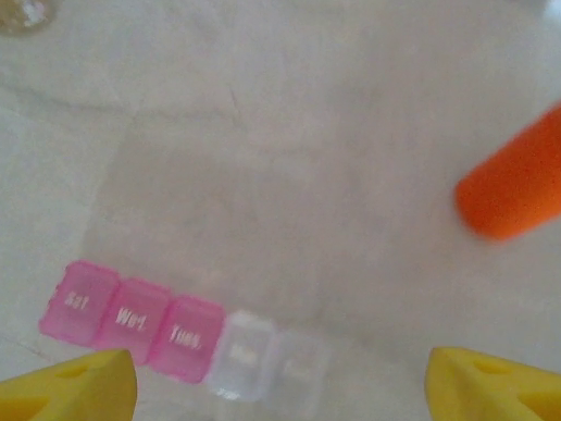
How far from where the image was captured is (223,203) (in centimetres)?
26.7

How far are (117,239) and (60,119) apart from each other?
0.299 feet

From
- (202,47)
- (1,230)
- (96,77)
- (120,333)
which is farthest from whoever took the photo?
(202,47)

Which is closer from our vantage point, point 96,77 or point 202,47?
point 96,77

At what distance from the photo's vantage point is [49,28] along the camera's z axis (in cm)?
29.3

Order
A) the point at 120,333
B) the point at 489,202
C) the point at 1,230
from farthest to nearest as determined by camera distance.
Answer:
1. the point at 489,202
2. the point at 1,230
3. the point at 120,333

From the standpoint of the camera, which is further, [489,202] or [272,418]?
[489,202]

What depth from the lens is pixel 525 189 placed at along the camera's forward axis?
0.23 meters

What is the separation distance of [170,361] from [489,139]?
0.882ft

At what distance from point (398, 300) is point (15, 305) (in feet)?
0.72

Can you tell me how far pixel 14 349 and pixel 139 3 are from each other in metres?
0.25

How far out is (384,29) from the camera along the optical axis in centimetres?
34.2

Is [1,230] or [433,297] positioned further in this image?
[433,297]

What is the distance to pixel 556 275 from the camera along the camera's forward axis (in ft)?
0.94

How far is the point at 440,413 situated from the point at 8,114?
0.951 feet

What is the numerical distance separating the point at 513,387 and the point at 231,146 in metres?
0.23

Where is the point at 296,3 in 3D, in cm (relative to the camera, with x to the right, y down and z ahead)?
(1.2, -16.4, 33.7)

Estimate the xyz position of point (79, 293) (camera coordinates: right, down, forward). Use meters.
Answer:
(-0.101, 0.042, 0.214)

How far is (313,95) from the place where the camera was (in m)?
0.31

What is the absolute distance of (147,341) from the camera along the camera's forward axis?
21.1 cm

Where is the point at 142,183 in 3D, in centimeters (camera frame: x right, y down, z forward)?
(-8.5, -1.7, 26.3)

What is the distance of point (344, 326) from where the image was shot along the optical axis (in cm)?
25.2

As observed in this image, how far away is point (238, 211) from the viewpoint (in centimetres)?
26.7
